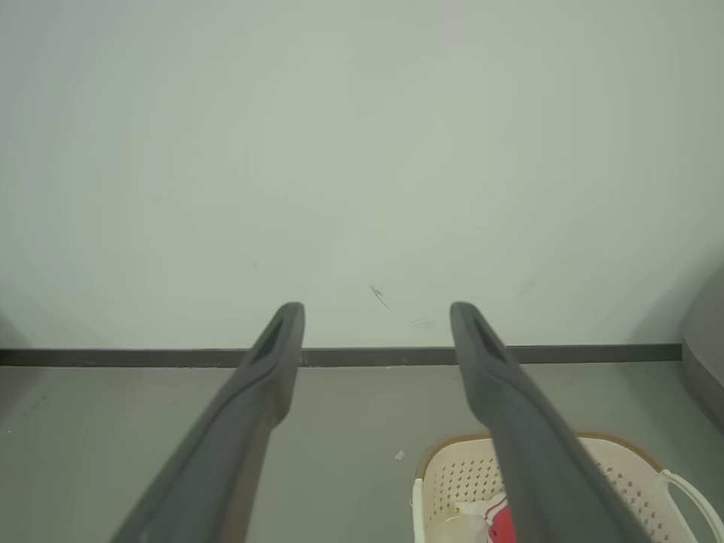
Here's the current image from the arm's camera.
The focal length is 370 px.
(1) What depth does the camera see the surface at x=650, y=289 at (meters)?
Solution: The depth is 0.599 meters.
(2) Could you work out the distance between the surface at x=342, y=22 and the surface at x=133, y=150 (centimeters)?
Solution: Roughly 32.9 centimeters in a straight line.
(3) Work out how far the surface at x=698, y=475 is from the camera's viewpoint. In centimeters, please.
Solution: The camera is 49.9 centimeters from the surface at x=698, y=475.
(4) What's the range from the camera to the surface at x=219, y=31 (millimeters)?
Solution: Estimated at 422 millimeters.
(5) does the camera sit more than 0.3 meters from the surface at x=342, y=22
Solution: yes
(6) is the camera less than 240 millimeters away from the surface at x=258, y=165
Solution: no
